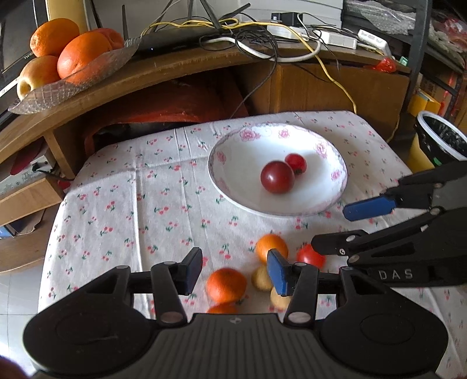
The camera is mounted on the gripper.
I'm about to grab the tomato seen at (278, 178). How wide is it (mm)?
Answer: 41
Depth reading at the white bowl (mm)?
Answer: 309
